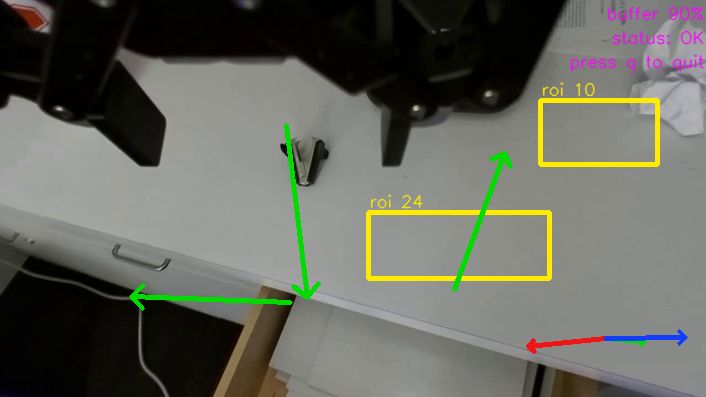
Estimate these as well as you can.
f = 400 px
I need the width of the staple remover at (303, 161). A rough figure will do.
0.05 m
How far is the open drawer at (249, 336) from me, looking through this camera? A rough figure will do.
0.43 m
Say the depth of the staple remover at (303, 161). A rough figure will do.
0.46 m
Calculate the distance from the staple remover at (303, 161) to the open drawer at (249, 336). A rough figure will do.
0.20 m
